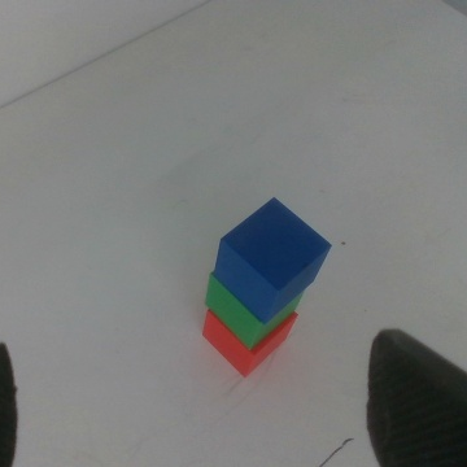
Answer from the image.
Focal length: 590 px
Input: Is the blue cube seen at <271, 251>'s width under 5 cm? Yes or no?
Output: no
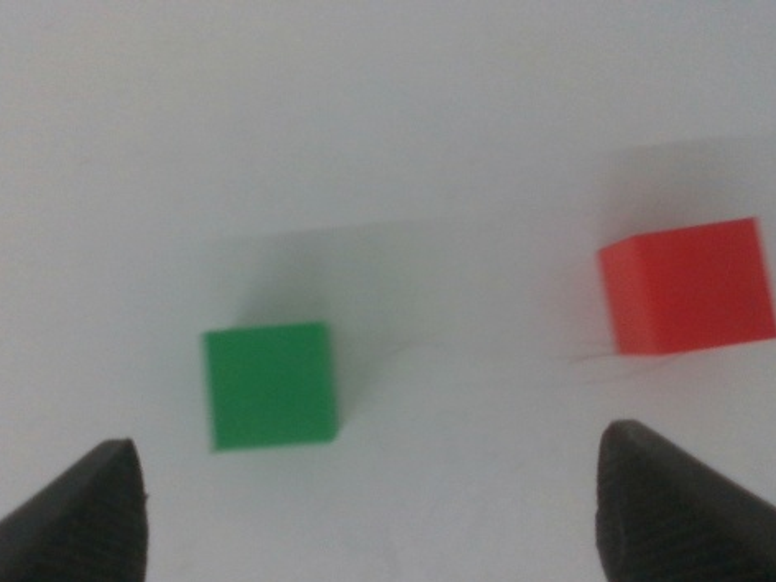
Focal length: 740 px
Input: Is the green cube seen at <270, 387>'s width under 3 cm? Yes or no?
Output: no
